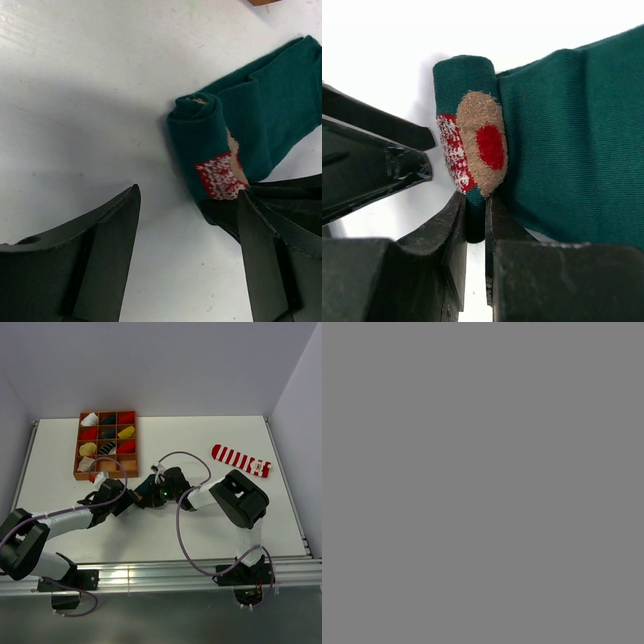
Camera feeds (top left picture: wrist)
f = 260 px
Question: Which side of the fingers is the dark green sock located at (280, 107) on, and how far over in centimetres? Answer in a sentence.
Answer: The lateral shift required before the jaws line up with the dark green sock located at (280, 107) is 7.2 cm right.

